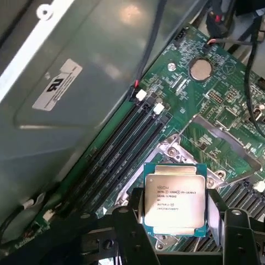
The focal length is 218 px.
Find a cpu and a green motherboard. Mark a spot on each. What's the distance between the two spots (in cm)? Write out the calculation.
Cpu: pixel (175, 196), depth ≈ 14.1 cm
Green motherboard: pixel (225, 116), depth ≈ 21.0 cm
Gap across the image ≈ 7.9 cm
Depth gap = 21.0 - 14.1 = 6.9 cm
Total distance = √(gap across the image² + depth gap²) = √(7.9² + 6.9²) = 10.5 cm
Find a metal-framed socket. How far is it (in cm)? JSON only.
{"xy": [176, 150], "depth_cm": 20.7}
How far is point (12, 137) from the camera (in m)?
0.108
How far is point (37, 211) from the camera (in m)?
0.225
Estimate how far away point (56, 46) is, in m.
0.089
